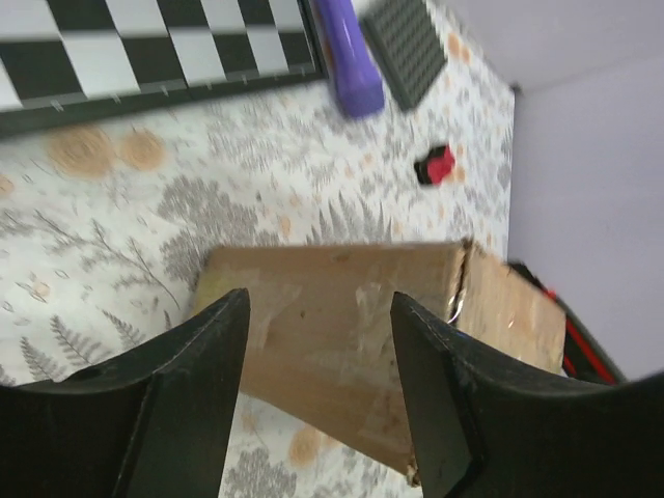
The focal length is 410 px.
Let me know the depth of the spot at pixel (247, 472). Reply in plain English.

As far as I can tell, the spot at pixel (247, 472) is 14.0 in from the camera.

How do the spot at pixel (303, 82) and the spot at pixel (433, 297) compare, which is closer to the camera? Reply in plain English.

From the camera's viewpoint, the closer of the spot at pixel (303, 82) and the spot at pixel (433, 297) is the spot at pixel (433, 297).

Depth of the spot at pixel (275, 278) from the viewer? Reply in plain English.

The z-distance from the camera to the spot at pixel (275, 278) is 10.0 in.

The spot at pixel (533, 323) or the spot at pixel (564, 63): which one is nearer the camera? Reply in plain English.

Of the spot at pixel (564, 63) and the spot at pixel (533, 323), the one nearer the lens is the spot at pixel (533, 323).

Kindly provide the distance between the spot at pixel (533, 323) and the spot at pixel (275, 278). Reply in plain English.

distance from the spot at pixel (533, 323) to the spot at pixel (275, 278) is roughly 6.2 in

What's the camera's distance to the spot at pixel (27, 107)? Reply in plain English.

The estimated depth of the spot at pixel (27, 107) from the camera is 9.0 in.

